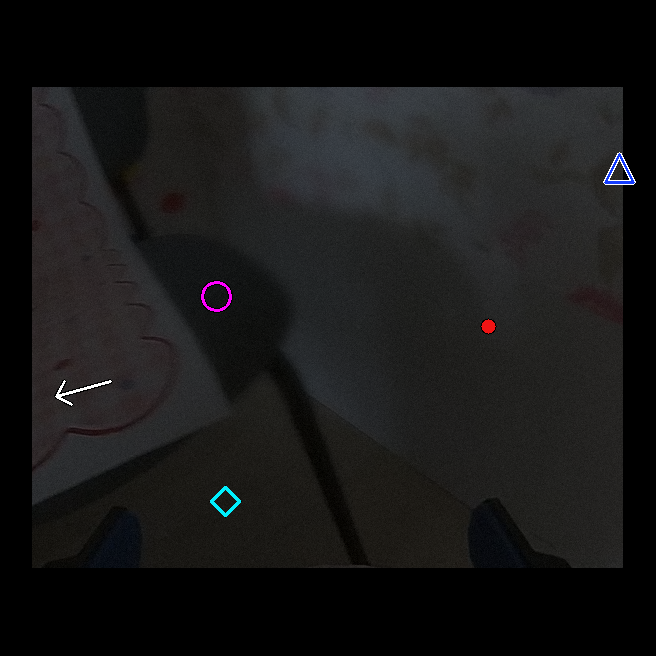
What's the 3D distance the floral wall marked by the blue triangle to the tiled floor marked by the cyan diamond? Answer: 73.6 cm
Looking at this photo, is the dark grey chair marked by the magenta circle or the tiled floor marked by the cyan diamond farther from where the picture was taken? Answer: the tiled floor
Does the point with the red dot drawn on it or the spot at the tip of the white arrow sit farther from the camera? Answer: the point with the red dot drawn on it
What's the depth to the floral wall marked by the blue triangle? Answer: 33.6 cm
